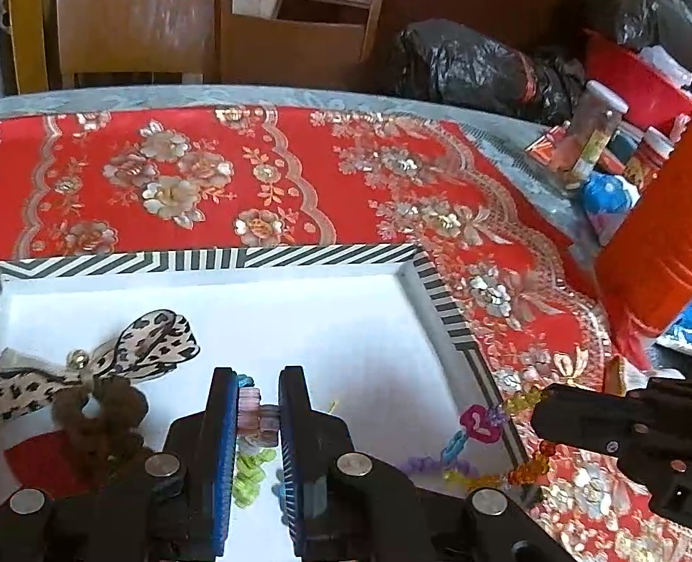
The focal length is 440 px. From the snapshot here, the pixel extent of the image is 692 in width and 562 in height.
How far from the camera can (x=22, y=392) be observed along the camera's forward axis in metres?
0.189

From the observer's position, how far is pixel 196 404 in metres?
0.253

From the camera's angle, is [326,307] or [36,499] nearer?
[36,499]

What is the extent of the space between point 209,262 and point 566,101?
1.055m

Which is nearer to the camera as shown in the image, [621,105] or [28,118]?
[28,118]

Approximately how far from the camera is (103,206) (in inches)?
13.53

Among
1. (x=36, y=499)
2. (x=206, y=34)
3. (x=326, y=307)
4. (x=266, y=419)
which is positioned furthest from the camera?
(x=206, y=34)

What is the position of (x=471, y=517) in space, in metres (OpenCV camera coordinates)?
(0.024, 0.041, 0.068)

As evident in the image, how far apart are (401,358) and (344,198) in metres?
0.190

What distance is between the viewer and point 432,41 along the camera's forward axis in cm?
79.7

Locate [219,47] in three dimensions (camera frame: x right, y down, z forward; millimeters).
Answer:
(-245, -488, 792)

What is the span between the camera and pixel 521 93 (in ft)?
2.928

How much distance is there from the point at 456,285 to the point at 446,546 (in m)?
0.350

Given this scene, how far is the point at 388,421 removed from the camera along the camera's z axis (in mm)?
287

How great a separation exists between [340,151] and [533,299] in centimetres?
27.7

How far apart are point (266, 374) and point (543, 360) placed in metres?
0.254

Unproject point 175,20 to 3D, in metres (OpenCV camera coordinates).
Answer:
(-0.340, -0.559, 0.762)

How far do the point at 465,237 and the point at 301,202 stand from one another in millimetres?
180

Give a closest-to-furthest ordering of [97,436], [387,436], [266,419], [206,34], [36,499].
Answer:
[36,499] < [266,419] < [97,436] < [387,436] < [206,34]

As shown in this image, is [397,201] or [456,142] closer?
[397,201]

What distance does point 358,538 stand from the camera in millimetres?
69

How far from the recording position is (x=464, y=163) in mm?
582

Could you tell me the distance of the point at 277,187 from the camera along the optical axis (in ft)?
1.402
